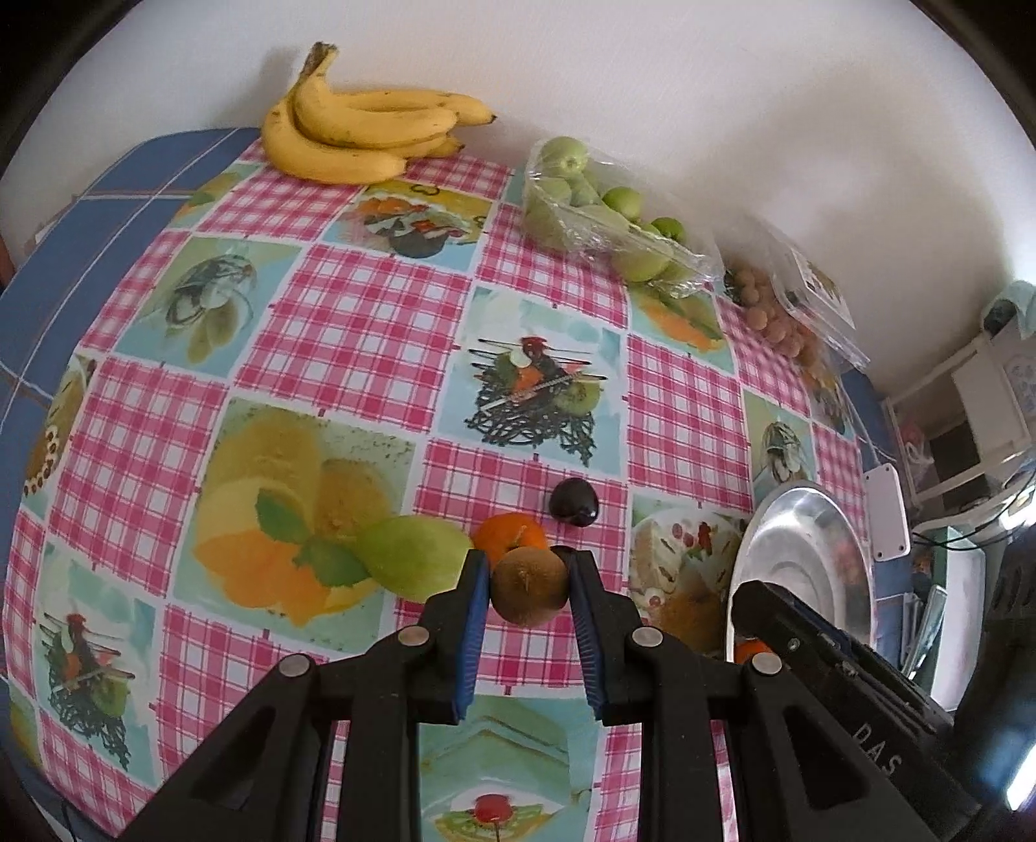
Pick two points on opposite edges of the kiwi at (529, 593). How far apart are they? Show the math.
Real span ≈ 2.4 cm
Endpoints: (529, 546), (529, 627)
Span in pixels = 627 − 546 = 81 px
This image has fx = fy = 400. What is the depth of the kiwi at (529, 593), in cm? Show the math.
Depth = focal length × real span / span in pixels = 400 × 2.4 / 81 = 11.9 cm
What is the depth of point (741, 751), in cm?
5.3
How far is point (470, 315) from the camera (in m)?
0.244
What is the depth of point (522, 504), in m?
0.212
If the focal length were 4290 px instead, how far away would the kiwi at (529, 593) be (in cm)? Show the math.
Depth = focal length × real span / span in pixels = 4290 × 2.4 / 81 = 127.1 cm
